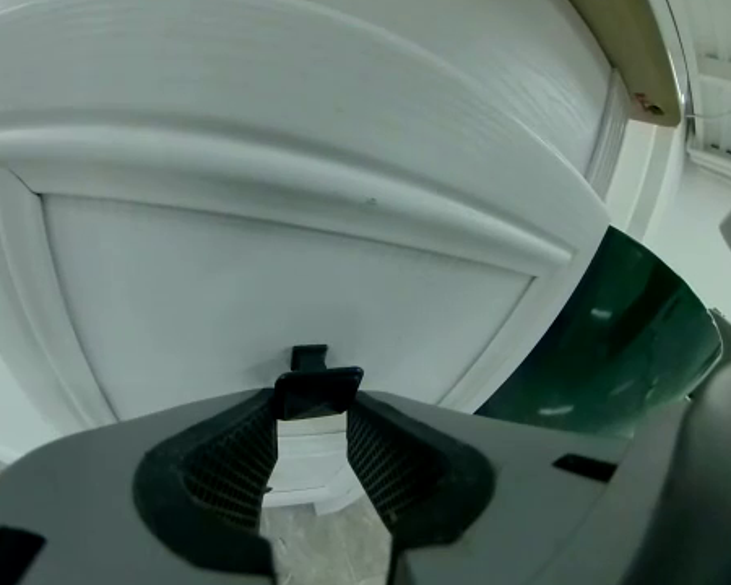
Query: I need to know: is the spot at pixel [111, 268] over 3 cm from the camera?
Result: Yes.
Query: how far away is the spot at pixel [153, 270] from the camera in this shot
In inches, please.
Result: Seen from the camera, the spot at pixel [153, 270] lies at a depth of 2.6 in.
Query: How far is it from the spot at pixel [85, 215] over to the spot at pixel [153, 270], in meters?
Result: Measured point to point, the spot at pixel [85, 215] and the spot at pixel [153, 270] are 0.031 m apart.
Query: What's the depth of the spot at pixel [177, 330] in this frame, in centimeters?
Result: The spot at pixel [177, 330] is at a depth of 8.3 cm.
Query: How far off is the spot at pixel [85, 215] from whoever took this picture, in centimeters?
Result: The spot at pixel [85, 215] has a depth from the camera of 4.5 cm.
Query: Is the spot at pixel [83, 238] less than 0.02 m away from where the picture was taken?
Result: No.
